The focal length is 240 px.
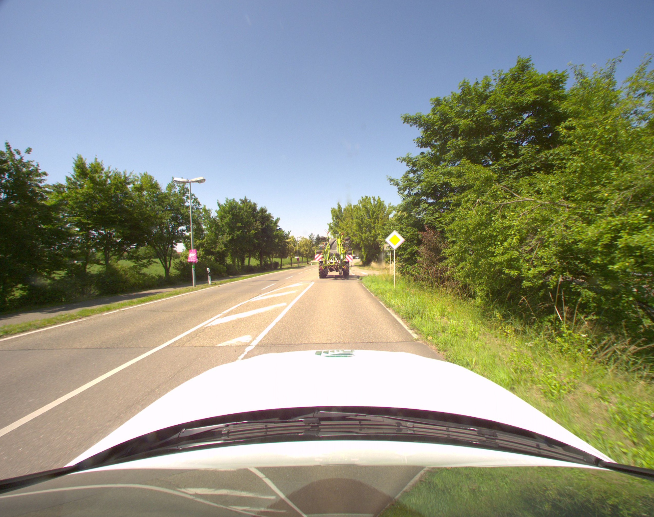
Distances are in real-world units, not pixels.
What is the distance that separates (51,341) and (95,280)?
1156cm

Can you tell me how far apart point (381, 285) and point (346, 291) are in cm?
181

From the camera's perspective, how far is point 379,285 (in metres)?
11.3

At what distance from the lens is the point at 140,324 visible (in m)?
6.07

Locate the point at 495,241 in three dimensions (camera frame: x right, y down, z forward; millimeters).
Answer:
(3101, -295, 4637)

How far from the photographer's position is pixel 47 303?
10916 millimetres

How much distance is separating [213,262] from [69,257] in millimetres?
13477

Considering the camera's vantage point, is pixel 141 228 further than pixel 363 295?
Yes

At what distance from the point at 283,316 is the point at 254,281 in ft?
36.3

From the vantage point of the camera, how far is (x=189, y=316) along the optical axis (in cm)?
678

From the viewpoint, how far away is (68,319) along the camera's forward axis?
647 cm

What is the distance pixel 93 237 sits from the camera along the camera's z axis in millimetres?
15735

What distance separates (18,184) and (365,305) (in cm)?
1485

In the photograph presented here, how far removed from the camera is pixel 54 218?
13.4m

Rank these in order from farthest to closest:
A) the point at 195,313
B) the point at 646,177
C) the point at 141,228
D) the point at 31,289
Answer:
the point at 141,228 > the point at 31,289 > the point at 195,313 > the point at 646,177

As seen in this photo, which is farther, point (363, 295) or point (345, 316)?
point (363, 295)

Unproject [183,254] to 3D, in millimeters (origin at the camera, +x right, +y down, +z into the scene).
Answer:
(-16785, -322, 27769)

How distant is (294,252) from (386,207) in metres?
26.0

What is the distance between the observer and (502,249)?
14.6ft

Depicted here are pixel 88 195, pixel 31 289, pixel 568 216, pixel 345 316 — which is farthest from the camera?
pixel 88 195

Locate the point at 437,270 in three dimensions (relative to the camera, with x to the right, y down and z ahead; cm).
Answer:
(371, 47, 856)

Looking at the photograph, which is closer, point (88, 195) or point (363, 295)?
point (363, 295)

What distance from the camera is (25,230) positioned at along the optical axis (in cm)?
1079
